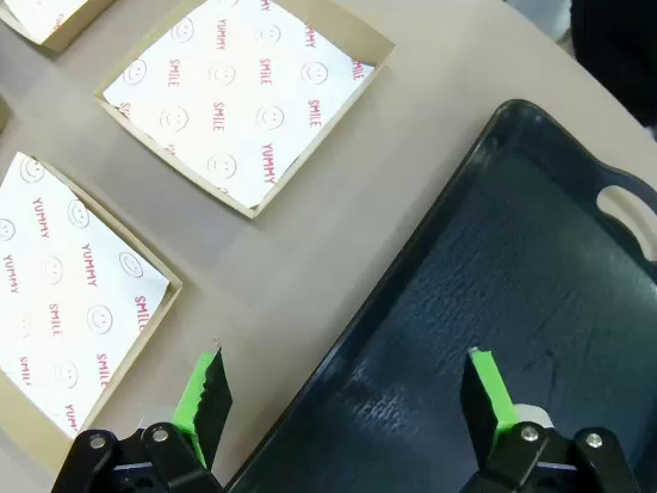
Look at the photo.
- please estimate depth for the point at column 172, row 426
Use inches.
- 4 inches.
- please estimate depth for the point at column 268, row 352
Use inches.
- 9 inches.
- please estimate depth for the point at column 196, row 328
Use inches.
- 9 inches.
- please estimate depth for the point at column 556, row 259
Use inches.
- 11 inches.
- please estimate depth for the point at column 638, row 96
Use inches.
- 18 inches.
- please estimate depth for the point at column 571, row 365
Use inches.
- 10 inches.
